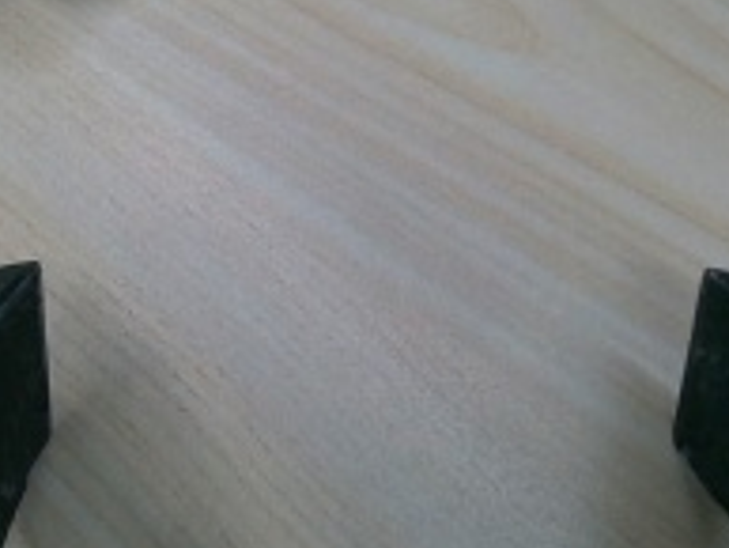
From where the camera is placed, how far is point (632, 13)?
0.143 metres

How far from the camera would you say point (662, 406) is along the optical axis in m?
0.111

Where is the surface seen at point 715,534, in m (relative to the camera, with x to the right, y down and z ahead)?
(0.042, 0.031, 0.104)

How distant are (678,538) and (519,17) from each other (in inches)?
3.32

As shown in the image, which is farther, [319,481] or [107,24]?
[107,24]

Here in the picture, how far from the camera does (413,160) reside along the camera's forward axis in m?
0.125

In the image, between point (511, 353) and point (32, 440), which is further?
point (511, 353)

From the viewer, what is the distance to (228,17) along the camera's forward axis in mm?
134

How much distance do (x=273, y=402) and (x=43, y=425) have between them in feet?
0.094

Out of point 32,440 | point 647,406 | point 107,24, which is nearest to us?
point 32,440

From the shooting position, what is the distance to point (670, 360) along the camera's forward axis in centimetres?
11.4

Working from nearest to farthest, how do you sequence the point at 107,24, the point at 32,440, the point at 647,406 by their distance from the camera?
the point at 32,440, the point at 647,406, the point at 107,24

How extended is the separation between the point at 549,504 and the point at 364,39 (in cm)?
7.7

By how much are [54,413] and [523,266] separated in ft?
0.218

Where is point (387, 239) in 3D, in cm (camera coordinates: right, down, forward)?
(0.3, -0.5, 11.8)

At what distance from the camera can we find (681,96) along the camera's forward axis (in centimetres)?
13.5

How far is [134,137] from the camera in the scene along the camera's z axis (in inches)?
4.80

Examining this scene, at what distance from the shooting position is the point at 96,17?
0.132 metres

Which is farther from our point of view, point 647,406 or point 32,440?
point 647,406

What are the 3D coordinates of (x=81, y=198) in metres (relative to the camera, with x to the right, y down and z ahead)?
(-0.042, -0.011, 0.116)

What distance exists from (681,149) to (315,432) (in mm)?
72

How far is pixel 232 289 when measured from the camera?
11.2 cm

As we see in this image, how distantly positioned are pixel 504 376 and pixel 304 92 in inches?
2.11
